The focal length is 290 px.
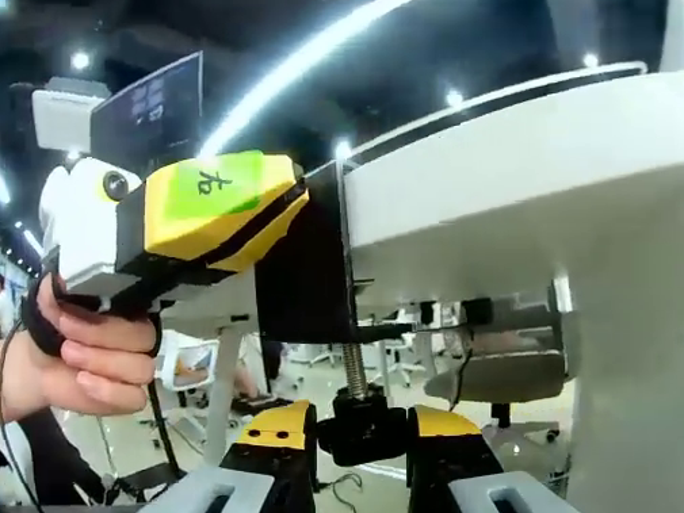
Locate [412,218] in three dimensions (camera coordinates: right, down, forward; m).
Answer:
(0.018, -0.010, 0.070)

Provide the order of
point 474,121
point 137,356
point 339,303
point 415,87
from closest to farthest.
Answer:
point 474,121 → point 339,303 → point 137,356 → point 415,87

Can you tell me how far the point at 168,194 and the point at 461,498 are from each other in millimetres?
113

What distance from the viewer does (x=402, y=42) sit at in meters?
1.984

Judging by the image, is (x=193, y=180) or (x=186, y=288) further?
(x=186, y=288)

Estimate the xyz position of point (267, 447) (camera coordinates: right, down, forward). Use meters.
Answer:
(-0.024, 0.058, 0.071)

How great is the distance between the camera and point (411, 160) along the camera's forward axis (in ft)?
0.234

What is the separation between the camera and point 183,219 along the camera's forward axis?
0.243ft

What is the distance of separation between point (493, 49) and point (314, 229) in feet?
10.017

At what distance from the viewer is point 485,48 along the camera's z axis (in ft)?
6.306

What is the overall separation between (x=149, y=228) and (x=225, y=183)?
0.091ft

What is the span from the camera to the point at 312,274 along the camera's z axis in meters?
0.088

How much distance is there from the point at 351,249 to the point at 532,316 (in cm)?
122.4

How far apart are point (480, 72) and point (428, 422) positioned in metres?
3.217

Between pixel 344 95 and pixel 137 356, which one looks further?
pixel 344 95

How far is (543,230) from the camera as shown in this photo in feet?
0.216

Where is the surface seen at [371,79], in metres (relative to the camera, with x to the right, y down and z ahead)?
(0.258, -1.762, 2.436)

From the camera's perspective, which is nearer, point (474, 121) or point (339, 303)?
point (474, 121)

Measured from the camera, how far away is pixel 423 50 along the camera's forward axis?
2070 millimetres

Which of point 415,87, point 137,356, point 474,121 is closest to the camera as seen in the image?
point 474,121

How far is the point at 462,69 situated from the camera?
2.241 meters

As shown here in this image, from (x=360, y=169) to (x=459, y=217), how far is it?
0.035 meters

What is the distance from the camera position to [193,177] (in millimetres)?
77
